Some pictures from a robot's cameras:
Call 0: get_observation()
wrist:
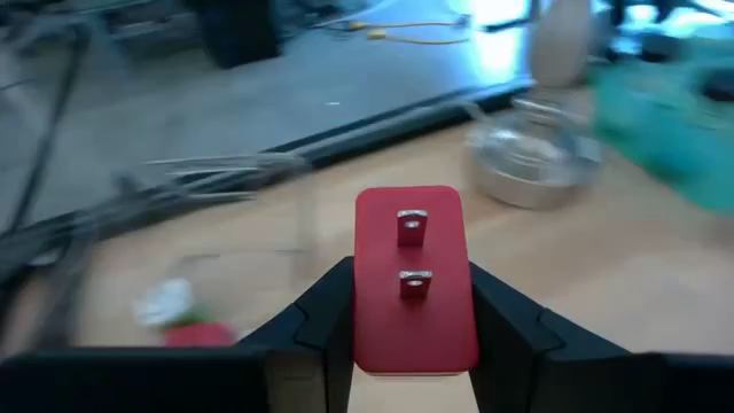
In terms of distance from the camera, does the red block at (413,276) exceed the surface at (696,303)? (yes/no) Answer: no
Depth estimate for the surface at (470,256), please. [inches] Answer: About 13.3 inches from the camera.
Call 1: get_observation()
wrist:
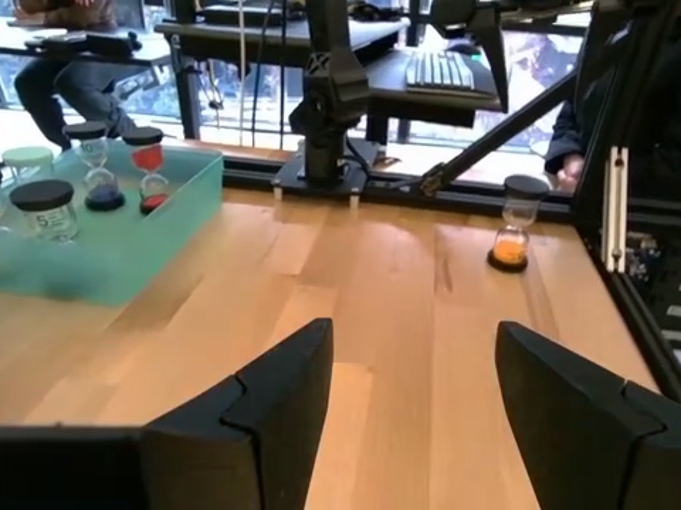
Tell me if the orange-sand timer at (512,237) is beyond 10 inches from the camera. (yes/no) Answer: yes
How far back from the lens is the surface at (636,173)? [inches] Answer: The camera is 39.3 inches from the surface at (636,173).
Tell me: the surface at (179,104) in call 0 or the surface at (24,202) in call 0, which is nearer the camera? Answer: The surface at (24,202) in call 0 sits closer.
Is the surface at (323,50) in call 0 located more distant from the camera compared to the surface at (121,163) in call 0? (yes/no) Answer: yes
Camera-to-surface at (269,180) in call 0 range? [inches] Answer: About 16.6 inches from the camera.
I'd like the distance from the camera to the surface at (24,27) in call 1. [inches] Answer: The surface at (24,27) in call 1 sits about 87.7 inches away.
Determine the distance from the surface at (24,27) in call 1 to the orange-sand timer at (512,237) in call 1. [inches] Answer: Approximately 102.7 inches.
